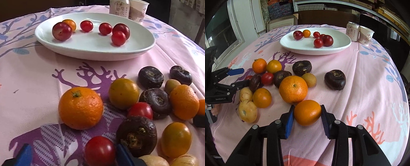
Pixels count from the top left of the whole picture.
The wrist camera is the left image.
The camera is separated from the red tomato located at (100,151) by 103 millimeters.
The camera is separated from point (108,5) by 1063 millimeters.
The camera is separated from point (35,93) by 171 millimeters.
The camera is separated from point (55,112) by 155 millimeters.
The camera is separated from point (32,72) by 203 millimeters.
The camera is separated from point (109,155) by 104 millimeters.
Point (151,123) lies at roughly 120 millimeters from the camera.
